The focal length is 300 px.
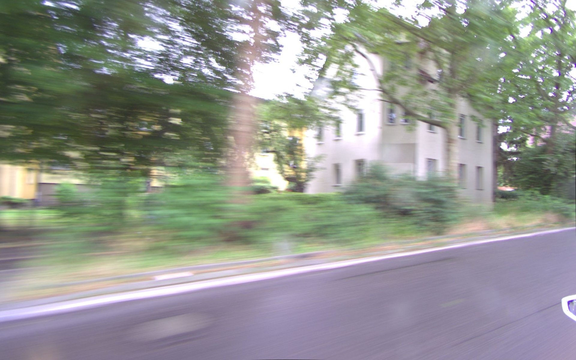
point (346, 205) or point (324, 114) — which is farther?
point (324, 114)

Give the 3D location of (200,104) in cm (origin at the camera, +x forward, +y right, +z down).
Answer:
(766, -233, -194)

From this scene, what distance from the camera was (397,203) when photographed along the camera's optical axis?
25.7ft

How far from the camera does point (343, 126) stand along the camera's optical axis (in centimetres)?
2025

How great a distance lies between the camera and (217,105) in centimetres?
734

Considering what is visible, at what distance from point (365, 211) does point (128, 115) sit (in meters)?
7.97

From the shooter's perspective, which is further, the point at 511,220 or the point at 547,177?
the point at 547,177

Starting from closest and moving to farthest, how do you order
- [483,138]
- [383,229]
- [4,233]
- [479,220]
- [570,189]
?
1. [383,229]
2. [479,220]
3. [4,233]
4. [570,189]
5. [483,138]

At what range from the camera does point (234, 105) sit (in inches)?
249

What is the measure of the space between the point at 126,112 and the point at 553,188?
18259 millimetres

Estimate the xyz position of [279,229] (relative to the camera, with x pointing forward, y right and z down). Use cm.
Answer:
(602, -22, 93)

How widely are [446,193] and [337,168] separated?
13514 mm

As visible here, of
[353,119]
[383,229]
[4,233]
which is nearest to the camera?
[383,229]

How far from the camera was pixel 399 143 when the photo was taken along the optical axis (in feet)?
54.1

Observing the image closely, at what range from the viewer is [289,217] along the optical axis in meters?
6.13

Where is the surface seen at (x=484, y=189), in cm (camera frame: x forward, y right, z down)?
(2111, 1392, 47)

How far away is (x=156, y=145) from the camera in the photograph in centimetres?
1001

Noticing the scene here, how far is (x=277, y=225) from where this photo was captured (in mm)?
6171

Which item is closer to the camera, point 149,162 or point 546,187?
point 149,162

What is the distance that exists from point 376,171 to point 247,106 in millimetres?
4194

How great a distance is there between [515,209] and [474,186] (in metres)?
9.45

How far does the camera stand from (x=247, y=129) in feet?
20.5

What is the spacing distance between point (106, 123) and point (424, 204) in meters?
10.5
